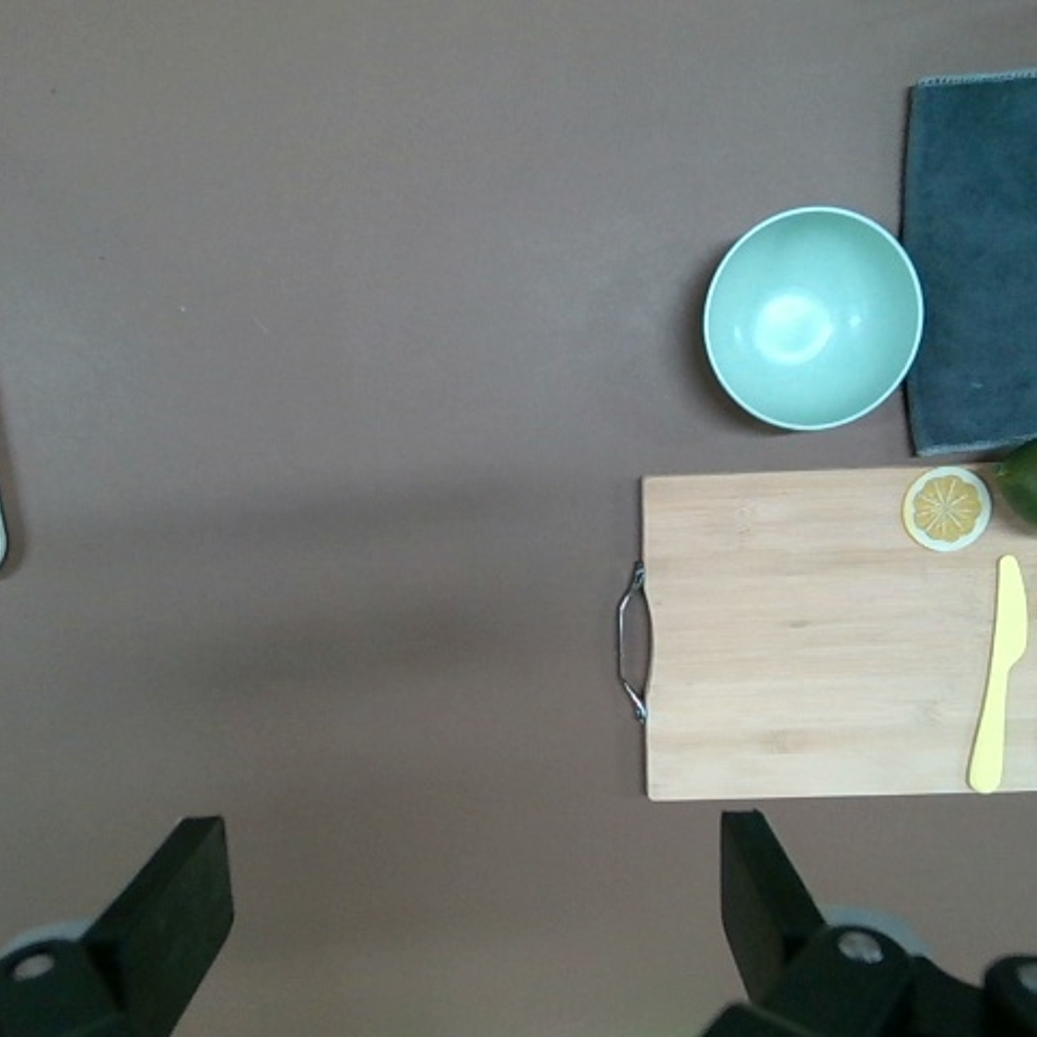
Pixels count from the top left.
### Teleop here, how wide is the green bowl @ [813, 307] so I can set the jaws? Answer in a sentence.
The span of the green bowl @ [813, 307] from edge to edge is 5.2 in.

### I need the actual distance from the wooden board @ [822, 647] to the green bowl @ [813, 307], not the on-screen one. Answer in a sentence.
The wooden board @ [822, 647] and the green bowl @ [813, 307] are 9.1 in apart.

